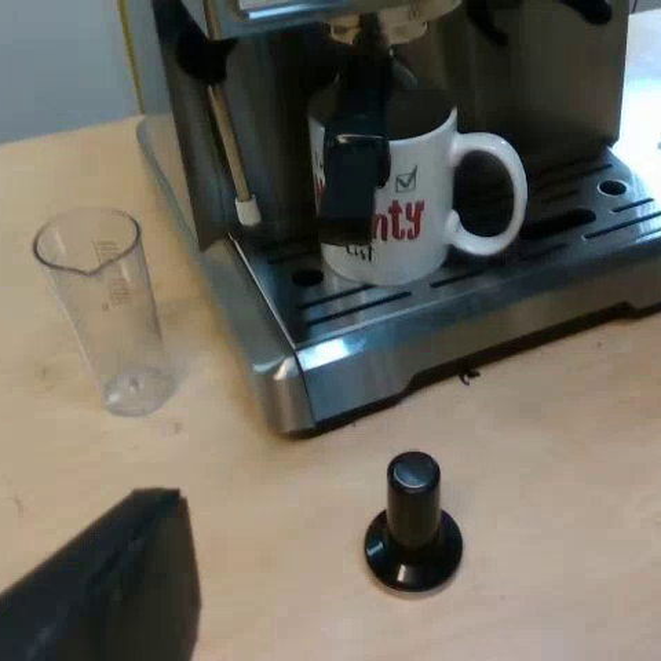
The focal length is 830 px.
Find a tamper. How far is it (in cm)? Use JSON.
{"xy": [413, 530], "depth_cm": 39.1}
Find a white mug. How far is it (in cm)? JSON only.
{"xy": [406, 207], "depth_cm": 45.2}
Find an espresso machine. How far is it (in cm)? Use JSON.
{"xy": [534, 84], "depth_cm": 55.2}
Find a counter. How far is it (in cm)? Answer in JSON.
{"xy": [630, 453], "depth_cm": 47.5}
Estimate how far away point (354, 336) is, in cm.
45.8
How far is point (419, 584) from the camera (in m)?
0.405
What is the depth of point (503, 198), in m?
0.556
